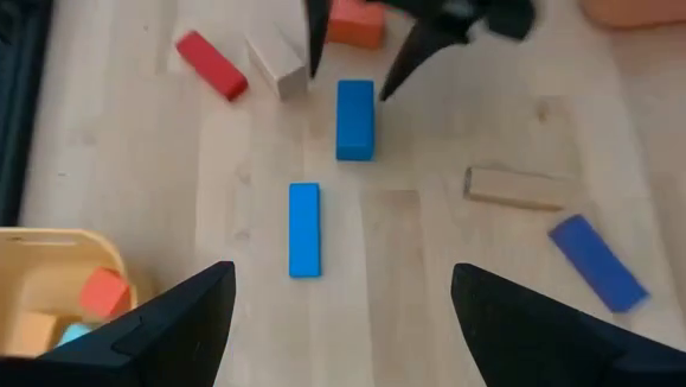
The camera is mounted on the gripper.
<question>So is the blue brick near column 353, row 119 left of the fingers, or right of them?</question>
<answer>Right.</answer>
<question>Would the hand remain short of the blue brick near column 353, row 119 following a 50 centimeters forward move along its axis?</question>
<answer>No.</answer>
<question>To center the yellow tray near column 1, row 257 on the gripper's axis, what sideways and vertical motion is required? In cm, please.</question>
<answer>Left: 24.1 centimeters / down: 6.8 centimeters.</answer>
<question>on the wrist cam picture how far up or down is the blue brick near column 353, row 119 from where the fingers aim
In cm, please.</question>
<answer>Up: 2.5 centimeters.</answer>
